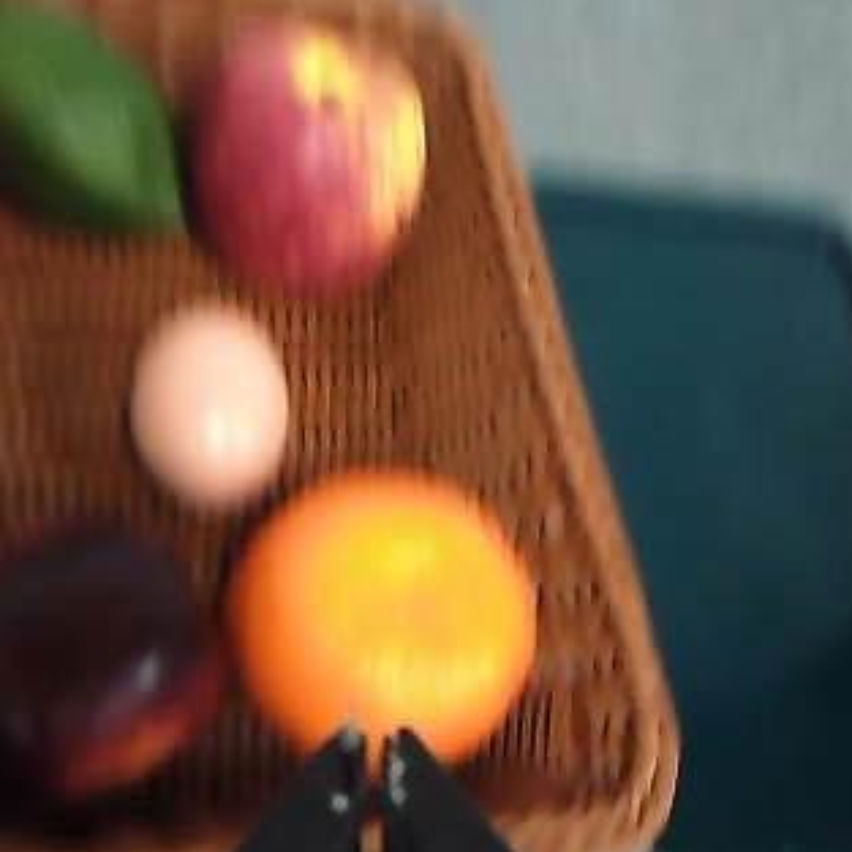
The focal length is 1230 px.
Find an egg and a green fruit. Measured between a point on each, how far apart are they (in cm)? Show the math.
Egg: at (213, 401), depth: about 32.5 cm
Green fruit: at (53, 110), depth: about 34.3 cm
Gap across the image: about 9.4 cm
Depth gap = 34.3 - 32.5 = 1.8 cm
Straight-line distance = sqrt(gap across the image^2 + depth gap^2) = sqrt(9.4^2 + 1.8^2) = 9.6 cm
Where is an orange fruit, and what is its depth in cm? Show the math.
Position in the image: (385, 611)
Opposite edges: (226, 600), (536, 622)
Size in the image = sqrt((536 - 226)^2 + (622 - 600)^2) = 311 px
True size: about 7.6 cm
Depth = focal length * true size / size in the image = 1230 * 7.6 / 311 = 30.1 cm
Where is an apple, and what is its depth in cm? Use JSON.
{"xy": [306, 153], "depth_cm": 34.4}
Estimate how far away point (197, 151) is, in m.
0.361
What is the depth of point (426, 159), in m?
0.408
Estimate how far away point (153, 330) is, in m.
0.377
